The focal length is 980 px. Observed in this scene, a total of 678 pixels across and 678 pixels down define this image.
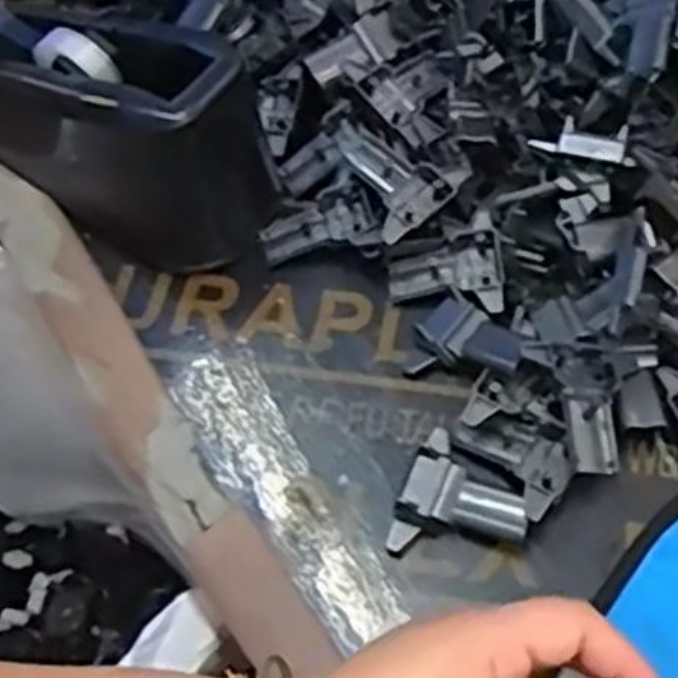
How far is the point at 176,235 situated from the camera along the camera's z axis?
1.870 ft

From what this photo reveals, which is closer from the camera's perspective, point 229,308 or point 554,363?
point 554,363

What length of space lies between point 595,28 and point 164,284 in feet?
0.827

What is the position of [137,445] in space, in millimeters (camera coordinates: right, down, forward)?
(-90, 48, 466)

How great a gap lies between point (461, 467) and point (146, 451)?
5.65 inches

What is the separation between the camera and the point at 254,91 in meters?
0.544

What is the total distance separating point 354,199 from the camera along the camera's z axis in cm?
51.0

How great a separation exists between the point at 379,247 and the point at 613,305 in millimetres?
123

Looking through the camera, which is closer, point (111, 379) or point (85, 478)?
point (111, 379)

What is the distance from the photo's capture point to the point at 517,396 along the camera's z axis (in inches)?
17.70

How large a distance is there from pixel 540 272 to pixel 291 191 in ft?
0.475

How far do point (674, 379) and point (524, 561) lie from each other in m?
0.108

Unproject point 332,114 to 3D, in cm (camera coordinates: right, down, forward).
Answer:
(-0.3, -12.2, 52.7)

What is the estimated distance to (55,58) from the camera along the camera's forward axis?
0.485 metres

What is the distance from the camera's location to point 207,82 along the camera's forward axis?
0.445m

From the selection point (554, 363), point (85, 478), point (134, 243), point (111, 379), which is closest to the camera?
point (554, 363)

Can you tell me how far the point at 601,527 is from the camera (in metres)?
0.429

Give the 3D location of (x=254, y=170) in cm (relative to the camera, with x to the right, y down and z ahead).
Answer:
(-4.7, -9.6, 56.0)

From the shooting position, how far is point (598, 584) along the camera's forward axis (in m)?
0.415

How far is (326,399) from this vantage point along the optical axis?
47.0cm

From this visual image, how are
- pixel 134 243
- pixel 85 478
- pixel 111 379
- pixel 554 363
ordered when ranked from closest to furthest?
1. pixel 554 363
2. pixel 111 379
3. pixel 134 243
4. pixel 85 478

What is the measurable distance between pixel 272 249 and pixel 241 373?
0.230 feet
